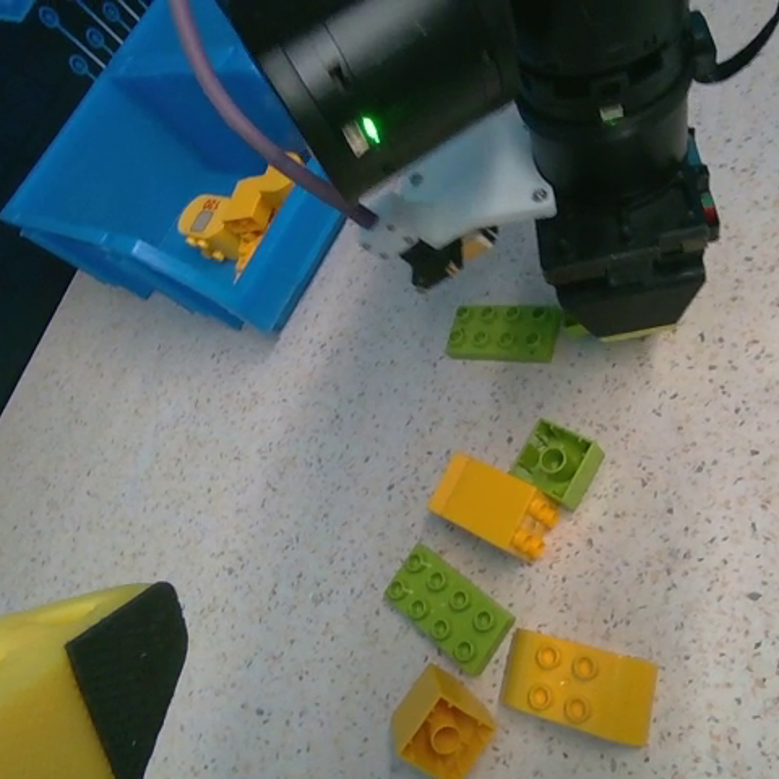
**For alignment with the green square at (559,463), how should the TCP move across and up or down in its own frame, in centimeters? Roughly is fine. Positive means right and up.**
+4, -10

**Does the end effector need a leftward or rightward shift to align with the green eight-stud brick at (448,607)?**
left

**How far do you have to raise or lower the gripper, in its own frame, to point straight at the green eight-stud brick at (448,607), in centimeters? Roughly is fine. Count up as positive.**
-16

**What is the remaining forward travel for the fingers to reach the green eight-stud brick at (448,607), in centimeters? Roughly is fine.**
15

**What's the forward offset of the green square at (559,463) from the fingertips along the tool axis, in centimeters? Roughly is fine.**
19

